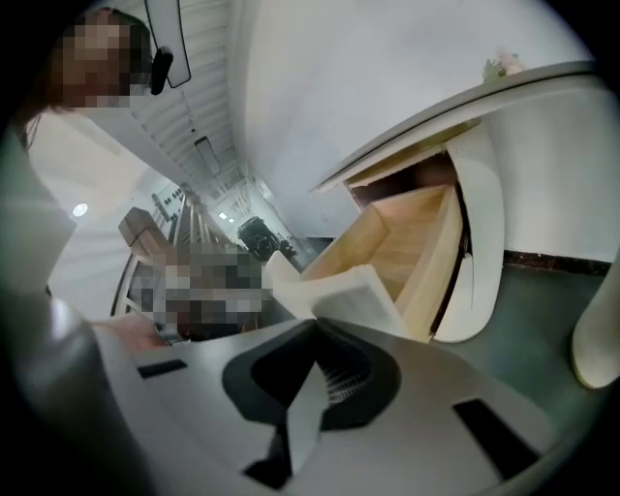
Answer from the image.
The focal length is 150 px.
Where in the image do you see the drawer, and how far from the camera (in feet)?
408,242, 1.0 ft
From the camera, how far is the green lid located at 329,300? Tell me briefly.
I don't see a green lid.
